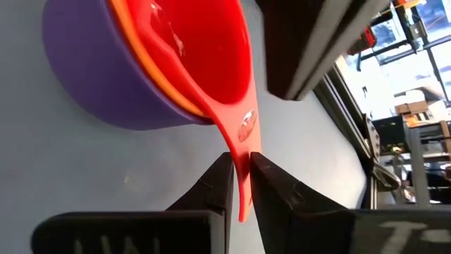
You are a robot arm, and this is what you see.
<question>The gripper should point straight at the red measuring cup. How far must it move in each in-plane direction?</question>
<answer>0.025 meters to the left, 0.059 meters up.</answer>
<question>Robot, how far forward along the approach axis is the red measuring cup from your fingertips?</question>
<answer>0.028 meters.</answer>
